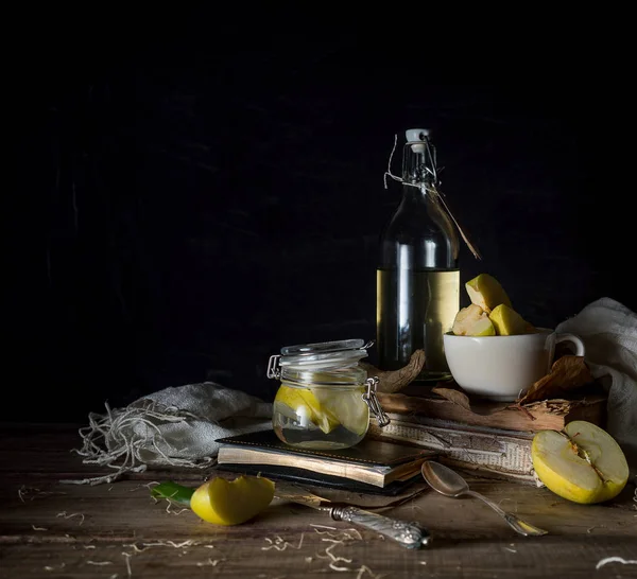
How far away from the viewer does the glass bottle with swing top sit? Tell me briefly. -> That's 1.33 metres.
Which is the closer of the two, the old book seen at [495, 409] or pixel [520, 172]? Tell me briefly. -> It looks like the old book seen at [495, 409] is nearer.
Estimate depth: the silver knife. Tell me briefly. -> The depth is 1.07 metres.
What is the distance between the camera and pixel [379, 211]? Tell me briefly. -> It's roughly 1.47 metres from the lens.
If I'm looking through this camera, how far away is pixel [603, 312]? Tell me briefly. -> Somewhere near 1.32 metres.
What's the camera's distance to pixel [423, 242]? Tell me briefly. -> I'd say 1.33 metres.
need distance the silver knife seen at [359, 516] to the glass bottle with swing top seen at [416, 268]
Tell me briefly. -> Best guess: 0.35 metres.
